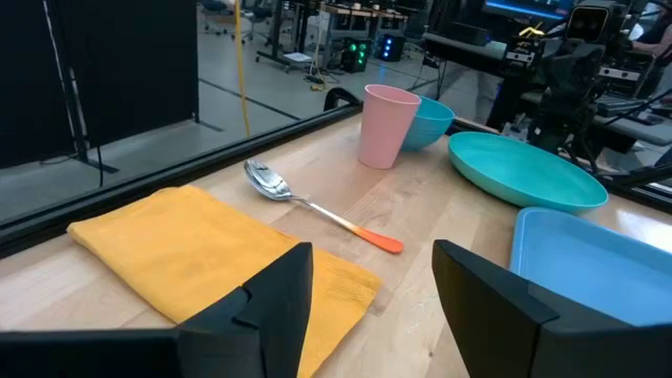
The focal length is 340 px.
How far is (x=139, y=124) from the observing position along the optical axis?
2.093 metres

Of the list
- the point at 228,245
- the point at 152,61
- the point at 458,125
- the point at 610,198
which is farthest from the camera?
the point at 152,61

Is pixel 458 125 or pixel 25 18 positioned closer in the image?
pixel 458 125

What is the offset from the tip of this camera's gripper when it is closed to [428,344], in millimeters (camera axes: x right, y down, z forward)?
(60, 99, 155)

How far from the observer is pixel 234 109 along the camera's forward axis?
2912 millimetres

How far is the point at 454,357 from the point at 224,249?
20.6 cm

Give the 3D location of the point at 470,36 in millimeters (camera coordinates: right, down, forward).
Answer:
(471, -559, 1203)

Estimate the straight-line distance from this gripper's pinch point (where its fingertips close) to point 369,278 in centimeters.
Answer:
19.2

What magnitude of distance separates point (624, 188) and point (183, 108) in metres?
2.466

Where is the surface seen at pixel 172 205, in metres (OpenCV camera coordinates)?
(-0.160, 0.012, 0.327)

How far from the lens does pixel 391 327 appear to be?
0.272m

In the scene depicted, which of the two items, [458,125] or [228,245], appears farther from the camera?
[458,125]

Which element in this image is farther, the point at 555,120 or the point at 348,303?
the point at 555,120

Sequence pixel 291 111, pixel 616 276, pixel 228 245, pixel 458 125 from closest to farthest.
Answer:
pixel 228 245, pixel 616 276, pixel 458 125, pixel 291 111

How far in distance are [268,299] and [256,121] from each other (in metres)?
2.799

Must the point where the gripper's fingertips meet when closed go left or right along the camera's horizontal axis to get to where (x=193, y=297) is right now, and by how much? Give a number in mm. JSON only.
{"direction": "left", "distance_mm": 116}

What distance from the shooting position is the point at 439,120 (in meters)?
0.530

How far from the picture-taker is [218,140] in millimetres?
2362

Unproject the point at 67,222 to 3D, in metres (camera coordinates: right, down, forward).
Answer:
(-0.232, 0.025, 0.288)

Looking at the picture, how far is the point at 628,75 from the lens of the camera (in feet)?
1.470

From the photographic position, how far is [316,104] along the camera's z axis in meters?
3.312

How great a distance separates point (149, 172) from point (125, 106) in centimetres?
197.6

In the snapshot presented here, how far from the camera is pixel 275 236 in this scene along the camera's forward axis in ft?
1.054

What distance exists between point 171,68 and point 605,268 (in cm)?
244.6

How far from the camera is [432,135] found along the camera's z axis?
554 mm

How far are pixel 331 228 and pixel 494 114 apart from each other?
0.918 metres

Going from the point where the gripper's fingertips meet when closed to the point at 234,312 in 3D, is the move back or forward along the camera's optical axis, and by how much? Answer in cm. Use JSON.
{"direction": "back", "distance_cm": 4.6}
